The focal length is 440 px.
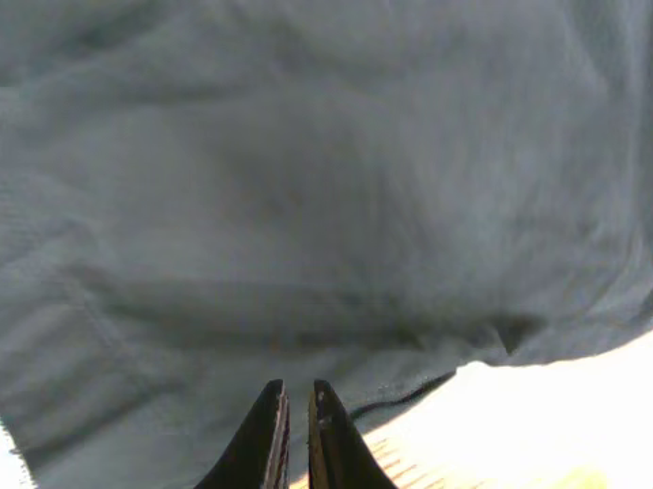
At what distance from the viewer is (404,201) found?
0.227 meters

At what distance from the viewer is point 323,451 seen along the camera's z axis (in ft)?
0.211

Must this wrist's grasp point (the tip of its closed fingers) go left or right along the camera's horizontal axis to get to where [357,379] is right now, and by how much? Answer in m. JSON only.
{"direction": "right", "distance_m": 0.021}

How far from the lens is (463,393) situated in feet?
0.849

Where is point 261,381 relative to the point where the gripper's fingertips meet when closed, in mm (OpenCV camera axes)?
(-23, 27, 101)

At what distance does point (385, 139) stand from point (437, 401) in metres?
0.147

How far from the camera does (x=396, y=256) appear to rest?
0.746ft

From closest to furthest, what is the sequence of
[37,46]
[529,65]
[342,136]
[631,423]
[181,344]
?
[37,46]
[181,344]
[342,136]
[529,65]
[631,423]

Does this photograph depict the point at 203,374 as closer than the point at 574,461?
Yes

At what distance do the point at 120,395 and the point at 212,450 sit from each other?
0.157 ft

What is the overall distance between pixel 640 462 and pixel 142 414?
394 mm

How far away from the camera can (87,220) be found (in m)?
0.157

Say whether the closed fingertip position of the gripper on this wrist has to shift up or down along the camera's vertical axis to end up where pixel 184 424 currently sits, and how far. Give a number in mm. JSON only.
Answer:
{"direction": "down", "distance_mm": 41}

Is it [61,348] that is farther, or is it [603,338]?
[603,338]

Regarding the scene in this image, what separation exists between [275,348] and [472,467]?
158 mm

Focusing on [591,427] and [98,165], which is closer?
[98,165]

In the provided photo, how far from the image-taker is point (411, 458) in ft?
0.800

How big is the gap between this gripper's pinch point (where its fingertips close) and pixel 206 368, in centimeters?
10.1

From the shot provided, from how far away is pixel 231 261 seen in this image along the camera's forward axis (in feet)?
0.607

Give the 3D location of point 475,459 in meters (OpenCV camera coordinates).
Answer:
(0.090, 0.130, 0.269)

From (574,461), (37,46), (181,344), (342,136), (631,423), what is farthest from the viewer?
(631,423)

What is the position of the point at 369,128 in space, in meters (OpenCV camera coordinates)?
(0.020, -0.056, 0.213)

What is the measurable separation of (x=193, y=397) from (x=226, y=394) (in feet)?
0.046

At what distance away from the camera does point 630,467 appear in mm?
359

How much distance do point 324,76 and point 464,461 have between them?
0.230 meters

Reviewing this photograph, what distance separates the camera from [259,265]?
0.628 ft

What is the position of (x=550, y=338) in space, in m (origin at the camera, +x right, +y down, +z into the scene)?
(0.143, 0.061, 0.289)
